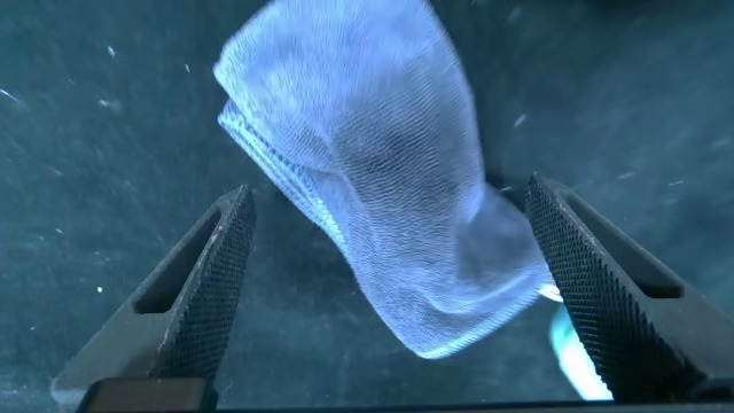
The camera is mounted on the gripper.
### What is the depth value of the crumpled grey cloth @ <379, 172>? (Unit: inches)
4.7

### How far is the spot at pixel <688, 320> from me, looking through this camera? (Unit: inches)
2.7

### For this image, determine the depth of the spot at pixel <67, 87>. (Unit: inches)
5.3

